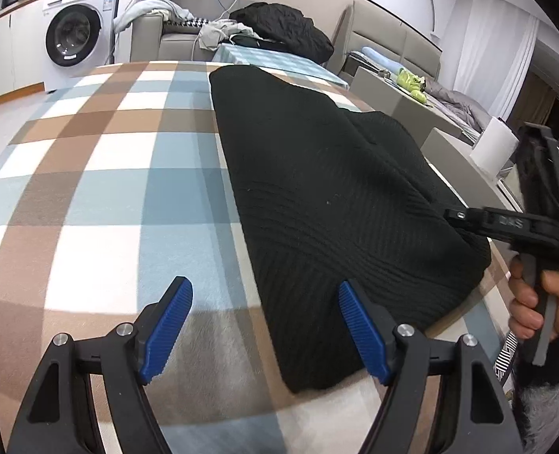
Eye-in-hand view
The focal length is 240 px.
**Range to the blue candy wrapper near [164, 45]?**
can't see any blue candy wrapper

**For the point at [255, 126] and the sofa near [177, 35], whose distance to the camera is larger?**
the sofa near [177, 35]

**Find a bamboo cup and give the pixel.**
not in view

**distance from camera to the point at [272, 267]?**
143 millimetres

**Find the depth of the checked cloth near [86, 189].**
164 millimetres

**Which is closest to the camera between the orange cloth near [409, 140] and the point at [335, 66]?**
orange cloth not found

